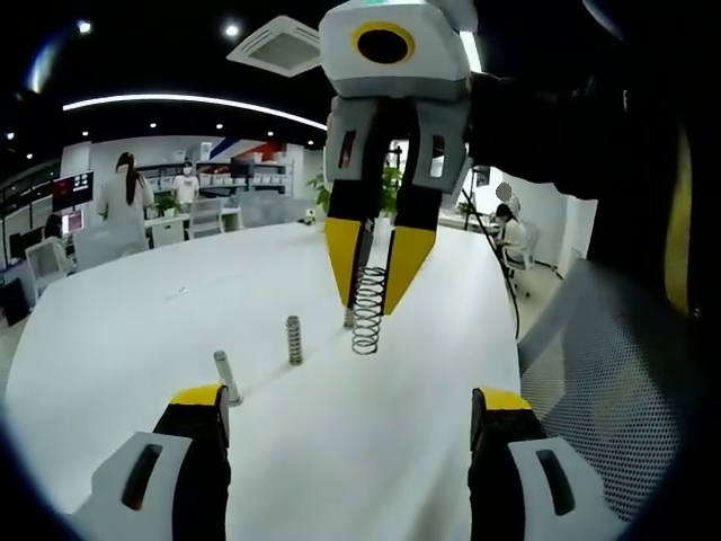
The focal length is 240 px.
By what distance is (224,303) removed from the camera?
371 millimetres

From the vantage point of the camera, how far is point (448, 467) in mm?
133

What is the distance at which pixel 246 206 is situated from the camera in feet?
7.050

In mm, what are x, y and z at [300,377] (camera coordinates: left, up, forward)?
(59, -103, 233)

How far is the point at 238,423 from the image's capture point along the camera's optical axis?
16.2cm

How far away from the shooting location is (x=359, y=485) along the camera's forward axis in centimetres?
12.3

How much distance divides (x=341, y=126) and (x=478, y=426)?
0.168 meters

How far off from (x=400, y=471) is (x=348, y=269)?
0.154 metres

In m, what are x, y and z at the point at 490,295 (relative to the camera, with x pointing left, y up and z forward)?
(-0.308, -0.037, 0.482)

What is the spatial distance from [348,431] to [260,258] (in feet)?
1.911

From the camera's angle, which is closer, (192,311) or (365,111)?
(365,111)

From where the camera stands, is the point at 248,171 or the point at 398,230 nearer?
the point at 398,230

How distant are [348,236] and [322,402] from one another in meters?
0.162

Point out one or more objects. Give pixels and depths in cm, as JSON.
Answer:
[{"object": "pin", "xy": [224, 375], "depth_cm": 16.9}]

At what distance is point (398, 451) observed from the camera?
0.153 metres

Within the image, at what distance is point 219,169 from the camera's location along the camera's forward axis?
433.4 cm

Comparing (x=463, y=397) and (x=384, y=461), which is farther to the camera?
(x=463, y=397)

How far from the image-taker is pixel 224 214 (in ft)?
9.164
